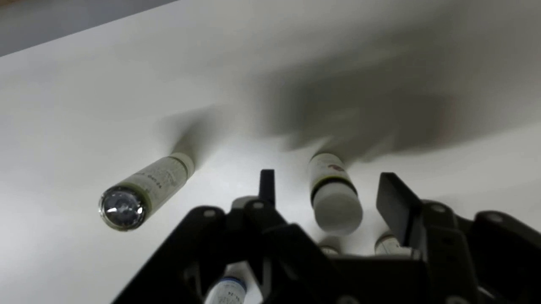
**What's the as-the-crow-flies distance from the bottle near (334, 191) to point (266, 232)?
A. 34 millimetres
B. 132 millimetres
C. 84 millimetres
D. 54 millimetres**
D

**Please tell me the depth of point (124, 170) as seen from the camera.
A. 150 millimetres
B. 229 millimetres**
B

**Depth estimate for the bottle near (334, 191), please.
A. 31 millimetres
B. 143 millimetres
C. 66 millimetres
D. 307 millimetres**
B

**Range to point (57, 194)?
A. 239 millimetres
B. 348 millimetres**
A

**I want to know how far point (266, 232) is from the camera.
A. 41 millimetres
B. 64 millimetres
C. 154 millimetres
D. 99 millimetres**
D

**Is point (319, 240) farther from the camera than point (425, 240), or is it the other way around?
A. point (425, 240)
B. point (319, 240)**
B

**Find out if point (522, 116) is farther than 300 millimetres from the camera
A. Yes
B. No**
B

